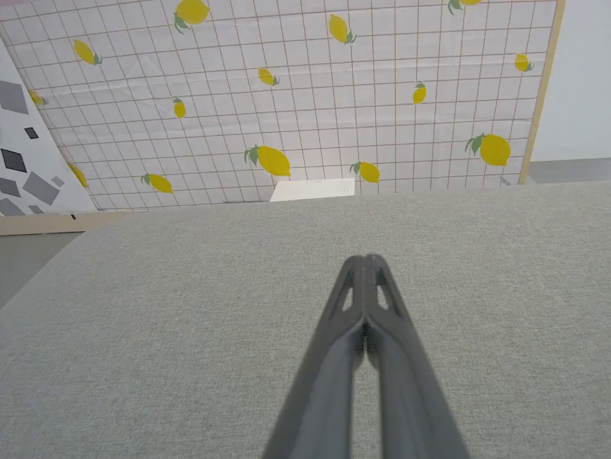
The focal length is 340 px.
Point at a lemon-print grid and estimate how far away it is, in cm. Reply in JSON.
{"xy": [337, 115], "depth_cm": 86.6}
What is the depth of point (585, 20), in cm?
84.6
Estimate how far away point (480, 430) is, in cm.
20.4
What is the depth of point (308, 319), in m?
0.280
